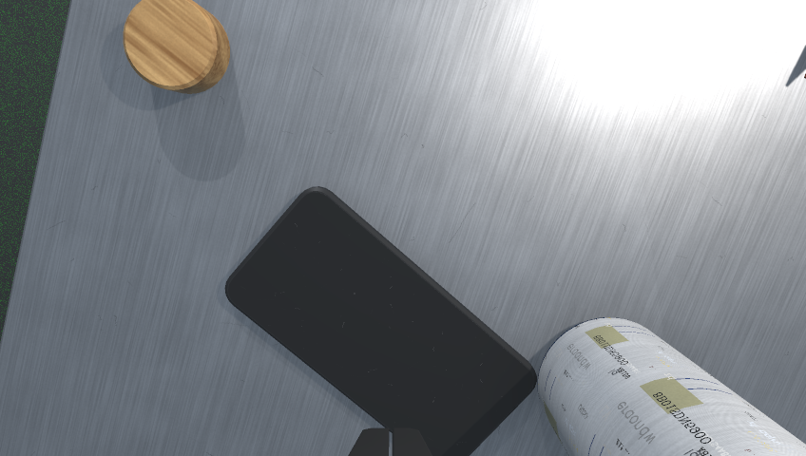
**Question:** Would the gripper still be short of the phone at <378, 326> after advancing 77 mm in the direction it points? (Y/N)
**Answer:** Y

**Question:** How far should you strafe to line up with the cylinder at <176, 45>?
**Answer:** 87 mm left

**Question:** Quick one: lateral offset from the jaws to the can at <646, 399>?
**Answer:** 87 mm right

**Question:** How far does the spot at <131, 229> sit from the gripper fingertips?
**Answer:** 179 mm

**Question:** Is the spot at <636, 320> sitting left or right of the fingertips?
**Answer:** right

